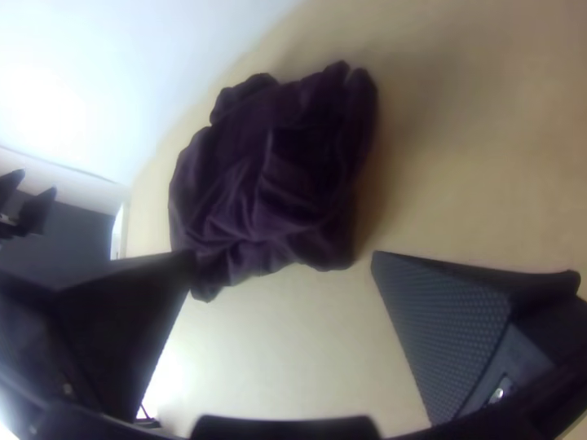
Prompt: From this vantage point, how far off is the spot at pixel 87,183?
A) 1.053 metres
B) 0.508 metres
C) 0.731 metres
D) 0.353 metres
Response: A

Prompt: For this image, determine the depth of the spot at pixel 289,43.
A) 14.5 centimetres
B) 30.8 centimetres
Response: B

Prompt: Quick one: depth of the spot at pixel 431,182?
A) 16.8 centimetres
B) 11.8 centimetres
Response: A

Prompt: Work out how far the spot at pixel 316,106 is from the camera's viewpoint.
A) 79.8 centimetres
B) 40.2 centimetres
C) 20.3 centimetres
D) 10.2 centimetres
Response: C

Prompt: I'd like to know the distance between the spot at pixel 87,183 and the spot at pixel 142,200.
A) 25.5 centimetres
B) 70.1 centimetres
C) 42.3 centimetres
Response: B

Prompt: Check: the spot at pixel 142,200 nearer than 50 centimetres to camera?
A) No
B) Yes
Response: A

